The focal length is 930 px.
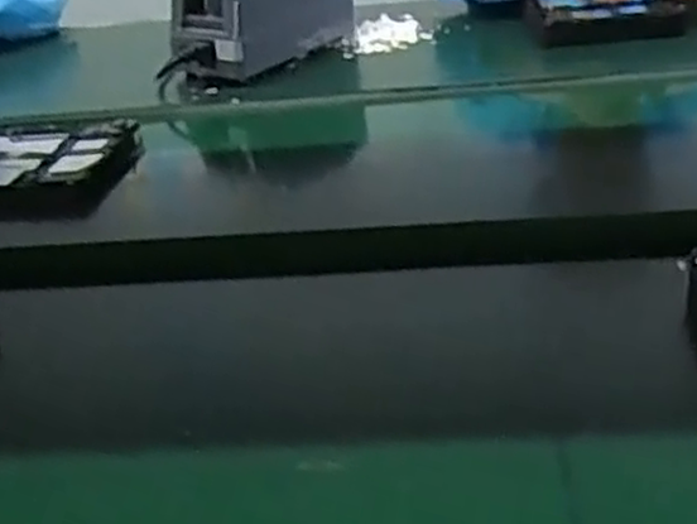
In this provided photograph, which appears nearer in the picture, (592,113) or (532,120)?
(592,113)

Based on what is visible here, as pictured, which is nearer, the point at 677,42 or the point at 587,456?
the point at 587,456

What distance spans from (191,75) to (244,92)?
0.09m

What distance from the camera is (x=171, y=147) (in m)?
1.02

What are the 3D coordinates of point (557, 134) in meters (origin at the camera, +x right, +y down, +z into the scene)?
(0.296, -0.181, 1.315)

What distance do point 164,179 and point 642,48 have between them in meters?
0.53

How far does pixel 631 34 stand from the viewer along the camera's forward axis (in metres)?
0.97

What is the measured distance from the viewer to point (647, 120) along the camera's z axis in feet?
4.13

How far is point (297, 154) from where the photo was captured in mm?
1101

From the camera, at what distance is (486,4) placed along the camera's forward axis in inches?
43.73

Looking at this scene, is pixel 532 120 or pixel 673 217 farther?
pixel 532 120

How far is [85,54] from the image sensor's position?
4.184 ft

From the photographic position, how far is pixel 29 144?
87.2 cm

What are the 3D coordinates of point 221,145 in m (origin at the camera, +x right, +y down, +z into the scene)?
(-0.141, -0.129, 1.037)

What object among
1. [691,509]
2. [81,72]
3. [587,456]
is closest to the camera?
[691,509]

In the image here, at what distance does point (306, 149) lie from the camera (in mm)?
1105

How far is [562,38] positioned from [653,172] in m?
0.41

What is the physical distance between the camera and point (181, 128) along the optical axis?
3.335 feet

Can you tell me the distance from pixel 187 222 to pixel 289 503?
0.67 meters

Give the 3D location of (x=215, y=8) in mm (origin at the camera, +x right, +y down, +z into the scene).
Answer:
(-138, -263, 967)

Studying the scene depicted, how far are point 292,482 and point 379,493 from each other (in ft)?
0.14

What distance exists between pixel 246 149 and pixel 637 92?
452mm

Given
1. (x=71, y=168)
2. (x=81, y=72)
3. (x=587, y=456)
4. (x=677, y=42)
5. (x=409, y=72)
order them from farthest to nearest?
(x=81, y=72), (x=409, y=72), (x=677, y=42), (x=71, y=168), (x=587, y=456)
